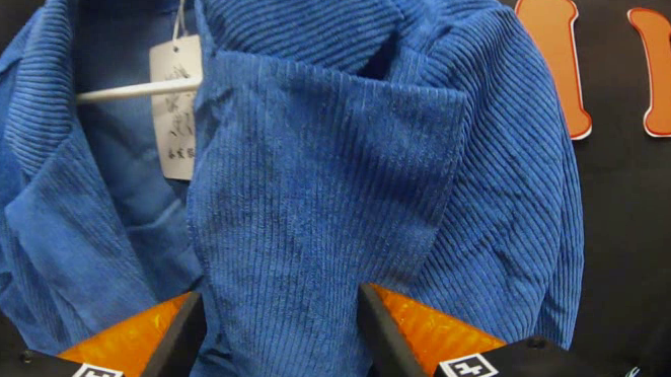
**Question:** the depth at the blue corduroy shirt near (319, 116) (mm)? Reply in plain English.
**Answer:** Roughly 119 mm.

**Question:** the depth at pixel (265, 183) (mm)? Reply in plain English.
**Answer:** Roughly 116 mm.

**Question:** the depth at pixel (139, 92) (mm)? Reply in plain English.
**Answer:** Roughly 143 mm.

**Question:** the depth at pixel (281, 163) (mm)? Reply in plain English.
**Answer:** Roughly 116 mm.

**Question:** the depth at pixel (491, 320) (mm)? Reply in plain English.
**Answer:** Roughly 147 mm.

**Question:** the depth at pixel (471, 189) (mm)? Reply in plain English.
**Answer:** Roughly 151 mm.

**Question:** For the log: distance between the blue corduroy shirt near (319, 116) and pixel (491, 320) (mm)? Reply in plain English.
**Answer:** Roughly 148 mm in a straight line.

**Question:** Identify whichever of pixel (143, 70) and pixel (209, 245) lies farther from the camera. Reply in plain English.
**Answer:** The farther one is pixel (143, 70).

